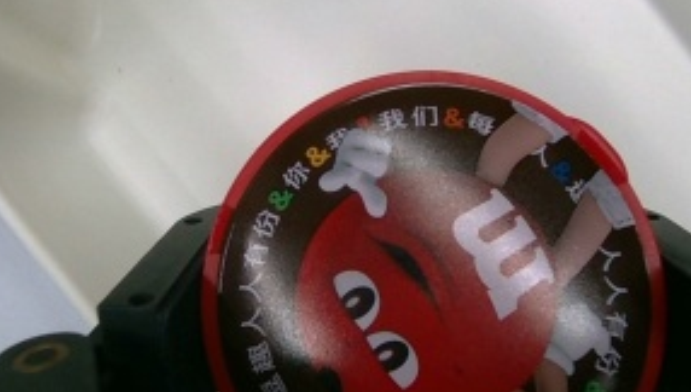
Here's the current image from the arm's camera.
With the round red lid at (436, 281) set to zero depth, the spot at (44, 197) sits at 61 millimeters.
With the spot at (559, 238) set to zero depth, the white bin at (223, 42) sits at 81 millimeters.
Going straight from the round red lid at (436, 281) to the white bin at (223, 42) covers 109 millimeters.
The spot at (373, 8) appears at a camera distance of 156 millimeters.
The direct distance between the spot at (90, 141) and the spot at (559, 238) works out to 128 millimeters.
